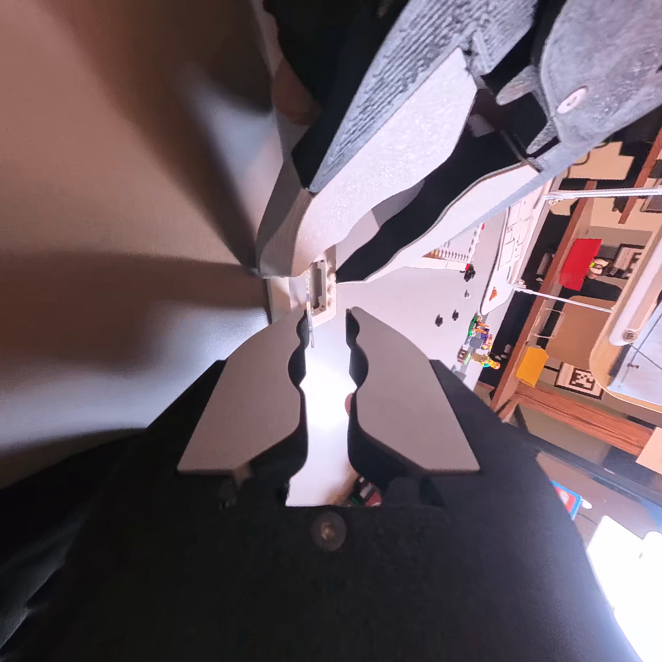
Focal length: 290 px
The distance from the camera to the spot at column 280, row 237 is 9 centimetres.
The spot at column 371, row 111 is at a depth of 6 centimetres.
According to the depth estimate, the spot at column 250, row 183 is 11 centimetres from the camera.
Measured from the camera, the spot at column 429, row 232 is 12 centimetres away.
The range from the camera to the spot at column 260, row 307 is 13 centimetres.
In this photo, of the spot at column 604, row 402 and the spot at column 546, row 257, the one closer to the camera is the spot at column 546, row 257.
